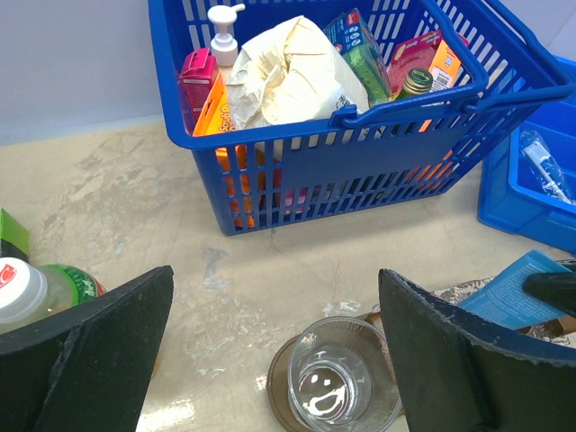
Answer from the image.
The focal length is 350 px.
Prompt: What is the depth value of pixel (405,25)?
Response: 20.6 in.

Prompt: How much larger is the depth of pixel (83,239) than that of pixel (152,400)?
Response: 3.2 in.

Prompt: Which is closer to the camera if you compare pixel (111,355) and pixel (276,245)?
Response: Pixel (111,355).

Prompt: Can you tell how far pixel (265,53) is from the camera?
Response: 12.0 in.

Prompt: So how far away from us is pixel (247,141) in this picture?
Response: 10.5 in.

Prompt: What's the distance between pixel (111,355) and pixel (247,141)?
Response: 7.8 in.

